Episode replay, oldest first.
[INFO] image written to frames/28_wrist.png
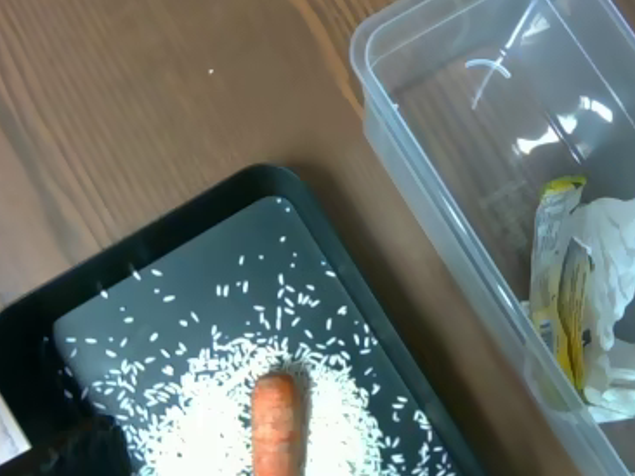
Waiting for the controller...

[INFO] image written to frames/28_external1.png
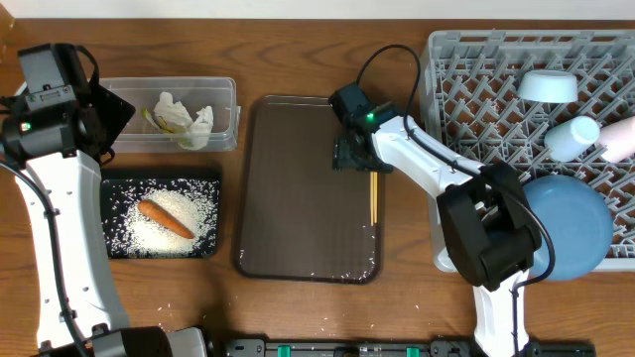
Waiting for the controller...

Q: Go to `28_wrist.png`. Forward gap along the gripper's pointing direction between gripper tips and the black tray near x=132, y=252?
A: 21.0 cm
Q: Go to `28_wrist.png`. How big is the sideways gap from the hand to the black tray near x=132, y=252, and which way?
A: left: 14.3 cm
